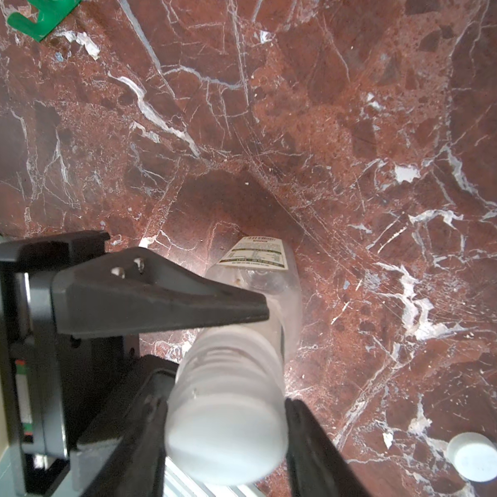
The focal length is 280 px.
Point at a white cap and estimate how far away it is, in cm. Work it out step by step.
Location: (471, 452)
Opposite edges: (457, 471), (491, 443)
Span in the image = sqrt((491 - 457)^2 + (471 - 443)^2) = 44 px
Physical span ≈ 4.0 cm
Depth = focal length * physical span / span in the image = 280 * 4.0 / 44 = 25.5 cm
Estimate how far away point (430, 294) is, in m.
0.260
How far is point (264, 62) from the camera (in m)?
0.261
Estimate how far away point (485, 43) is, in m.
0.225
